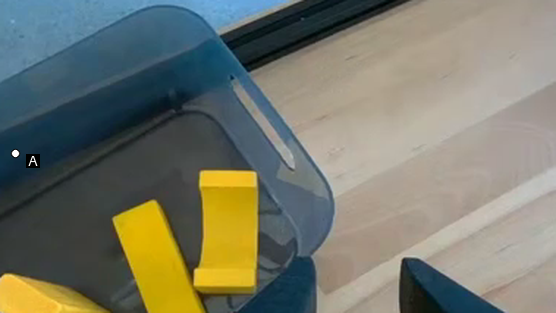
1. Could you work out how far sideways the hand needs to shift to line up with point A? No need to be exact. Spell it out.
Left: one hundred seventy-two millimetres.
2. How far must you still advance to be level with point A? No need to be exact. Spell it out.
One hundred fifty-two millimetres.
